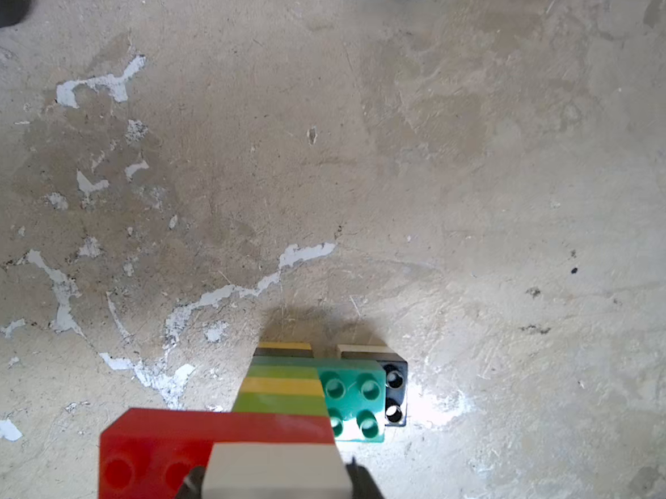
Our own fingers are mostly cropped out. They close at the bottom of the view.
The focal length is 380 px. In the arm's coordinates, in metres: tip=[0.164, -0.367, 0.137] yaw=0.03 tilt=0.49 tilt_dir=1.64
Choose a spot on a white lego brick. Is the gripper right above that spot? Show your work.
White lego brick: at (275, 488)
Where the gripper would land: (281, 489)
Gap right in the picture ~ -0.001 m
Gap up in the picture ~ 0.010 m
Picture right, in the arm's axes = (cos(yaw), sin(yaw)) = (cos(0.03), sin(0.03)) = (1.000, 0.030)
Picture up, in the arm's axes = (-sin(yaw), cos(yaw)) = (-0.030, 1.000)
Move = gap right * picture right + gap up * picture up = -0.001 * (1.000, 0.030) + 0.010 * (-0.030, 1.000) = (-0.001, 0.010) m
New position = tip + move = (0.164, -0.367) + (-0.001, 0.010) = (0.163, -0.357) m
Length of the move = sqrt((-0.001)**2 + 0.010**2) = 0.010 m
Lined up (within 0.02 m)? 0.010 < 0.02, so yes
